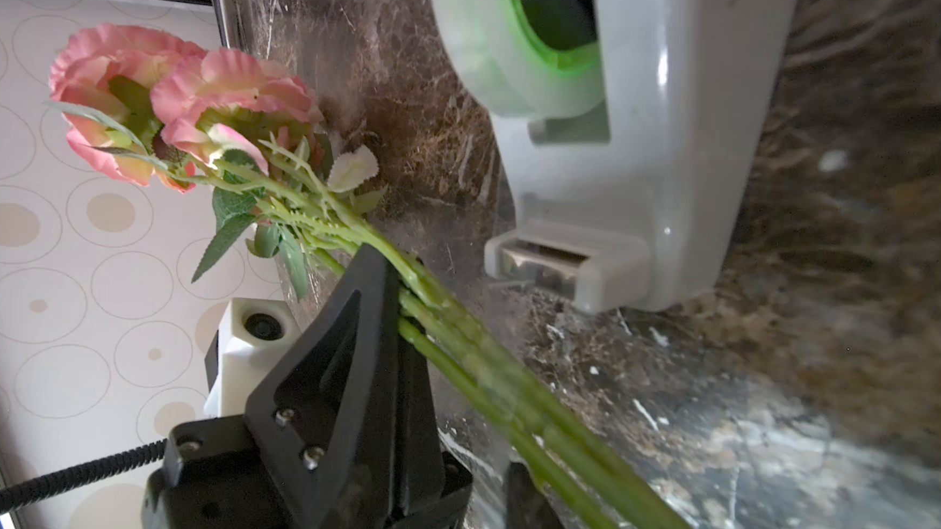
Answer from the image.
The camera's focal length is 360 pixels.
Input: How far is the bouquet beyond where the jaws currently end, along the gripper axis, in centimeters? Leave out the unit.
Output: 11.2
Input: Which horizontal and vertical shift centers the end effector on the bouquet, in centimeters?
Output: left: 11.9, up: 7.7
